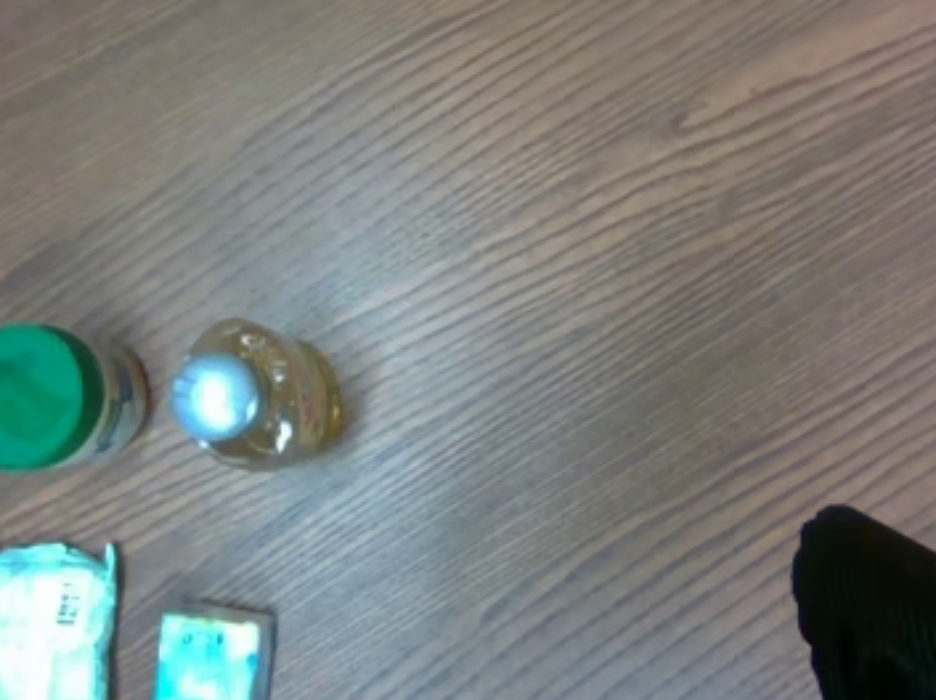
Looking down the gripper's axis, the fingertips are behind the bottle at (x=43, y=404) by 24.6 cm.
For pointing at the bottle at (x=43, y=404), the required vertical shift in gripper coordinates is down.
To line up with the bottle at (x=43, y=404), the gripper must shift left.
